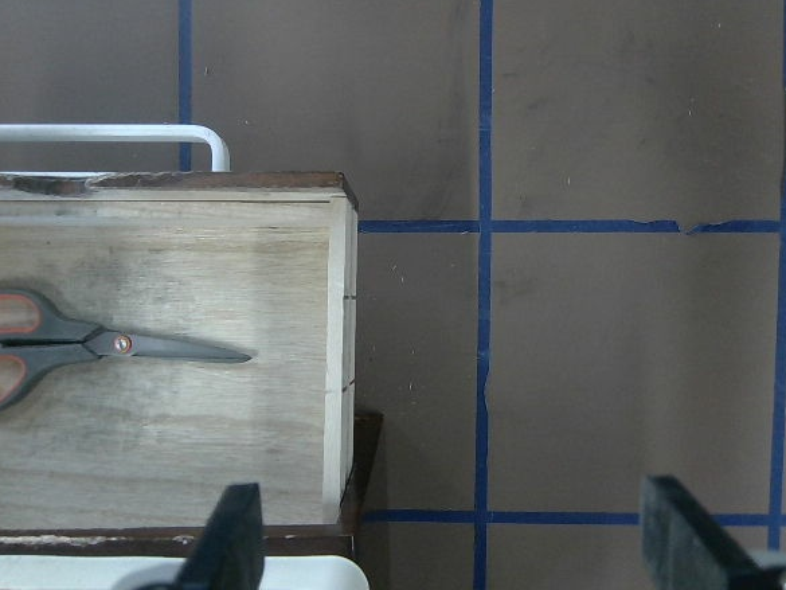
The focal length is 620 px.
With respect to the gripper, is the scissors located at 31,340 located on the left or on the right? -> Left, that's it.
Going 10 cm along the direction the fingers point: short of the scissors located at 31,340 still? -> Yes
